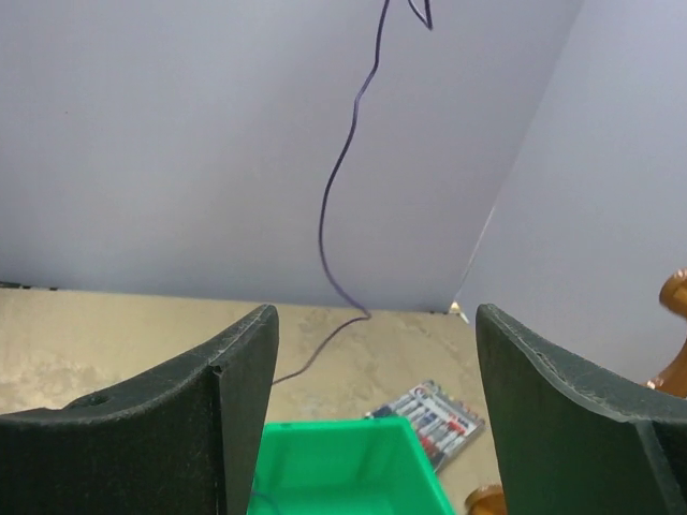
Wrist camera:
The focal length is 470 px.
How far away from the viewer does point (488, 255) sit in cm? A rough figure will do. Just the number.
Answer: 83
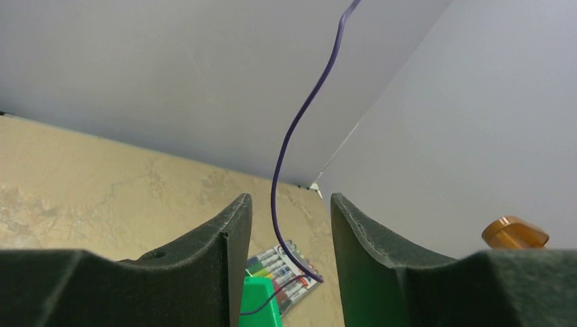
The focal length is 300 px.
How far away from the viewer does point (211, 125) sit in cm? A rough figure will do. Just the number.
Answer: 63
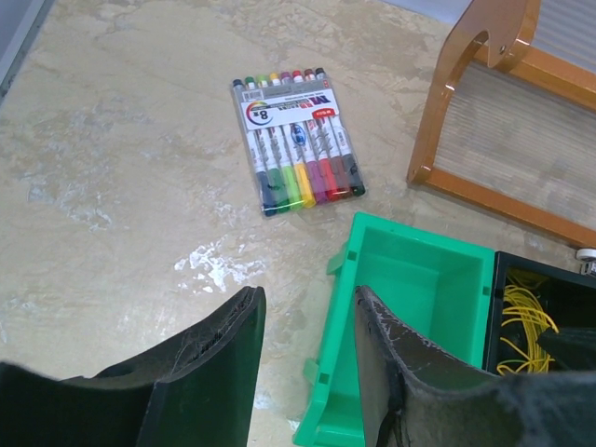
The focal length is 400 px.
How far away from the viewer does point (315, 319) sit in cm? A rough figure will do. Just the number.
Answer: 36
